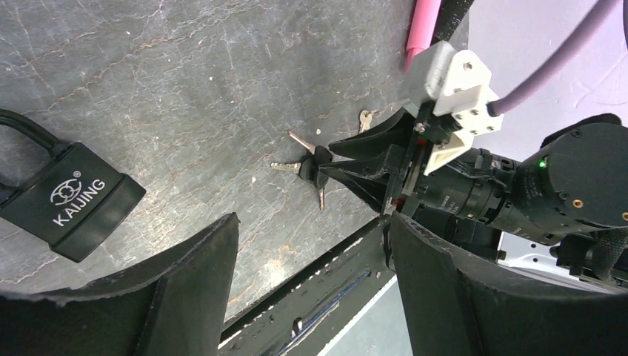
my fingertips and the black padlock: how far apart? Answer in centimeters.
14.0

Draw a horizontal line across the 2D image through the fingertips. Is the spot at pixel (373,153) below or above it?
above

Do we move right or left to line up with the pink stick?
right

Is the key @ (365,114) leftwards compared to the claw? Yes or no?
no

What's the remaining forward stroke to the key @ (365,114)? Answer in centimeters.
25.0

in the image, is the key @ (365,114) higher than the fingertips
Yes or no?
yes

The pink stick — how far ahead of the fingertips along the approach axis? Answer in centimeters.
38.1

